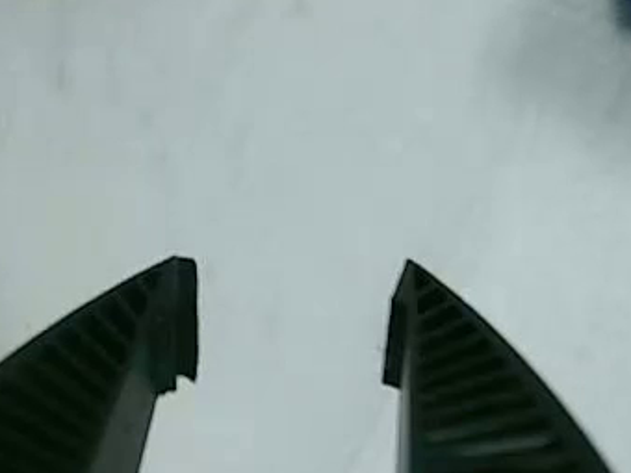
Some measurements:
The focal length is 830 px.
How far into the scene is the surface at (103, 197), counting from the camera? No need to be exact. 9 inches
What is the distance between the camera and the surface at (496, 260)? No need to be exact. 10 inches
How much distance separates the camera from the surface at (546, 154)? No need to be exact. 10 inches
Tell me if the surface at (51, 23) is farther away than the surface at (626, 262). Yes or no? No
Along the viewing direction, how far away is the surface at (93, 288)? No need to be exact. 9 inches
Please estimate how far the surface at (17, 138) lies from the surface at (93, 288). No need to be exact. 2 inches
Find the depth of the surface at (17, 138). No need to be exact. 9 inches
